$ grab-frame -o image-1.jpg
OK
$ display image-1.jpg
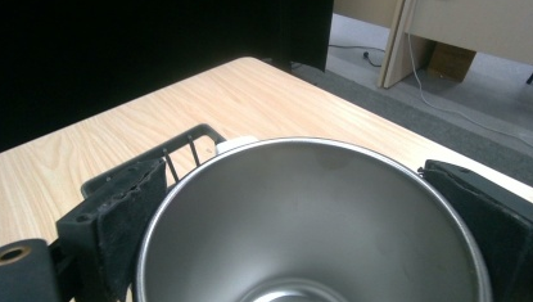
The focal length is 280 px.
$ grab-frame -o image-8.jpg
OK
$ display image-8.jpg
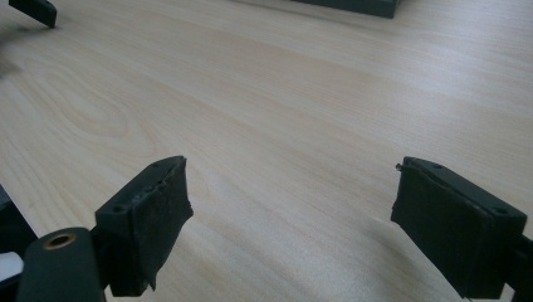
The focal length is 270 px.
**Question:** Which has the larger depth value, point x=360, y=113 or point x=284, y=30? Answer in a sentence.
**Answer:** Looking at point x=360, y=113 and point x=284, y=30, the one further back is point x=284, y=30.

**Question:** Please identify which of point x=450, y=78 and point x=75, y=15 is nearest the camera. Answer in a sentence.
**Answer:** Point x=450, y=78 and point x=75, y=15 differ in depth, and the closer of them is point x=450, y=78.

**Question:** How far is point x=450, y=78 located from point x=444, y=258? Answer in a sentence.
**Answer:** The 3D distance between point x=450, y=78 and point x=444, y=258 comes to 0.14 m.

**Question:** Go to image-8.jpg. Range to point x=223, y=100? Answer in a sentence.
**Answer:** Point x=223, y=100 lies at roughly 0.18 m from the camera.

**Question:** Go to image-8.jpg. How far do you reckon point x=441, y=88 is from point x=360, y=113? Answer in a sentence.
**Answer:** Going straight from point x=441, y=88 to point x=360, y=113 covers 0.06 m.

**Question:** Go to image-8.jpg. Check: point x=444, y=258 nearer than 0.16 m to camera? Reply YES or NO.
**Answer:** YES

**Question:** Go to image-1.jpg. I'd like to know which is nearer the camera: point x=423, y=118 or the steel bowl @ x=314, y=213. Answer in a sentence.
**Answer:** Weighing point x=423, y=118 against the steel bowl @ x=314, y=213 for camera distance, the nearer is the steel bowl @ x=314, y=213.

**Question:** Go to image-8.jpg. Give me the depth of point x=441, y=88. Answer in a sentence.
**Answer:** Judging by eye, point x=441, y=88 is 0.17 m from the camera.

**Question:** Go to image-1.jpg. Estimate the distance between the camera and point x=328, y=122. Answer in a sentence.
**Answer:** The scene depth at point x=328, y=122 is 0.37 m.

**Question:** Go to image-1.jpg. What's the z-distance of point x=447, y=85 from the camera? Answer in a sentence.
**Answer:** In camera coordinates, point x=447, y=85 has a depth of 1.69 m.

